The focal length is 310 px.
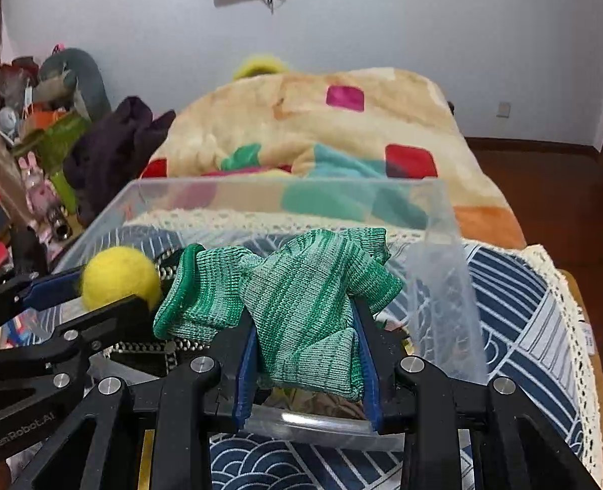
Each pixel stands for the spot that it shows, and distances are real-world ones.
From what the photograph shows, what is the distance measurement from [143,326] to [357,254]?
120 mm

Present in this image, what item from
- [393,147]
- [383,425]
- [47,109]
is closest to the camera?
[383,425]

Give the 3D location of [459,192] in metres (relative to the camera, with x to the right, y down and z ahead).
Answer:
(0.231, -0.075, 0.411)

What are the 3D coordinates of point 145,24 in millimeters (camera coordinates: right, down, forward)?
(-777, -1082, 1108)

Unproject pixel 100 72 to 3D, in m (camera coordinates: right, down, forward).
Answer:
(-1.129, -0.946, 1.267)

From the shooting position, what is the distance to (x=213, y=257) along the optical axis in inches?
5.38

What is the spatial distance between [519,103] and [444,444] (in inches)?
73.31

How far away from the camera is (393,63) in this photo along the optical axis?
123.5 cm

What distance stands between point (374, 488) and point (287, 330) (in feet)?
0.369

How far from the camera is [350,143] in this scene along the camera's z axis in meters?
0.506

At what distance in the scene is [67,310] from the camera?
0.564 ft

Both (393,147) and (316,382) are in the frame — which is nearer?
(316,382)

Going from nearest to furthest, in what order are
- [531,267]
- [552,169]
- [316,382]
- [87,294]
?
[316,382] < [87,294] < [531,267] < [552,169]

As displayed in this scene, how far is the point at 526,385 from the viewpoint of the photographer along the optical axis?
0.457 ft

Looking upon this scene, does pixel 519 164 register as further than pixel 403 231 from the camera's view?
Yes

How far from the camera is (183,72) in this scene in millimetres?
1310

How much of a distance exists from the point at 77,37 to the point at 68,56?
0.439 feet

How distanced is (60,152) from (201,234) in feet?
4.787

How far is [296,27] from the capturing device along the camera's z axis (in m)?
1.152

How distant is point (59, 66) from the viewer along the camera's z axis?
109.5 cm

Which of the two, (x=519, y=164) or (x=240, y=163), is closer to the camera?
(x=240, y=163)

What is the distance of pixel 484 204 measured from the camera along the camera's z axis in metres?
0.387

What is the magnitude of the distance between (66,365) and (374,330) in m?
0.117
